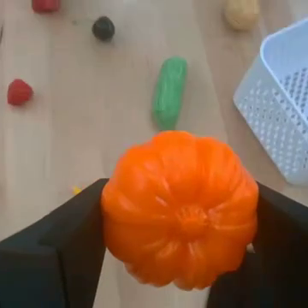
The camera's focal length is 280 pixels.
[INFO] the orange pumpkin seen at (180, 206) - width: 51 mm
[INFO] the orange pumpkin seen at (180, 206) observed depth: 85 mm
